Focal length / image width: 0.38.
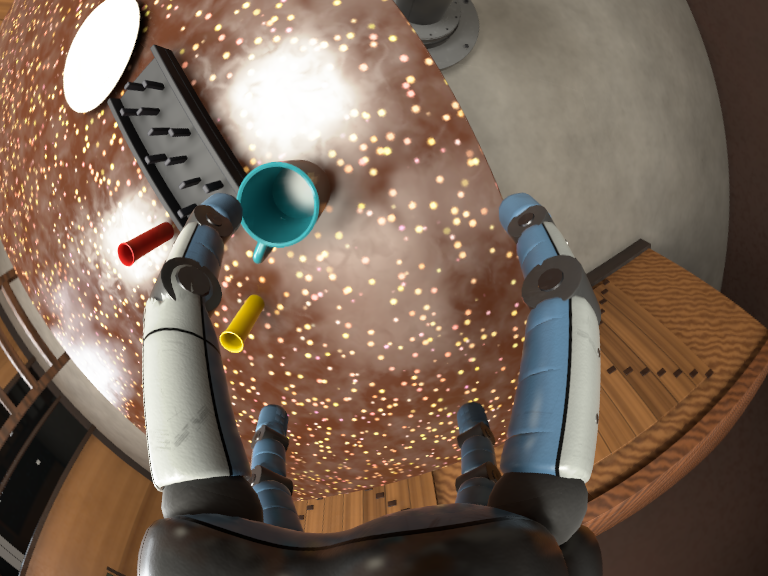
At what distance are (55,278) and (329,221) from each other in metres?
0.635

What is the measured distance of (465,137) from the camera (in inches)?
11.44

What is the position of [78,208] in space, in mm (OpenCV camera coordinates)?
(-513, -134, 280)

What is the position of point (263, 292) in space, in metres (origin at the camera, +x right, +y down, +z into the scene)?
(-0.162, 0.006, 0.368)

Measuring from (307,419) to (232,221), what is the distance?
1.600 ft

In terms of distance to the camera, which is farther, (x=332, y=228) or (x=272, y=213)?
(x=332, y=228)

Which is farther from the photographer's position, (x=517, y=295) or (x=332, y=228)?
(x=517, y=295)

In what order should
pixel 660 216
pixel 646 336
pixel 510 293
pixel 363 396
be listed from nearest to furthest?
pixel 510 293
pixel 363 396
pixel 646 336
pixel 660 216

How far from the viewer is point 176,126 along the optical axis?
0.244 m

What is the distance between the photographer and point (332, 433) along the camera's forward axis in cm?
51.4

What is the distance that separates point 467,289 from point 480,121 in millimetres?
909

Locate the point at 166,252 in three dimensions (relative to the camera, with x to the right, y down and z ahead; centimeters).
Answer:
(-31.0, -5.1, 33.2)

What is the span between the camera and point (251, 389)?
1.486 ft

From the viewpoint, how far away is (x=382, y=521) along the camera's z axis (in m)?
0.027

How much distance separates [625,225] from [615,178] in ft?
0.921

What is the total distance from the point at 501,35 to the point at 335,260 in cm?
118.6

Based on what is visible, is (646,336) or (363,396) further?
(646,336)

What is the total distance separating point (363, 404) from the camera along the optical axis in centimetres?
47.4

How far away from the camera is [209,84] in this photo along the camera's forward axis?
9.46 inches

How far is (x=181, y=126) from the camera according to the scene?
0.804 feet

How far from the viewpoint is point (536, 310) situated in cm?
6.1

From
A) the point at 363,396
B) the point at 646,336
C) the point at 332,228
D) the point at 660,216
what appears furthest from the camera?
the point at 660,216

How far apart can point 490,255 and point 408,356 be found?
19.0cm
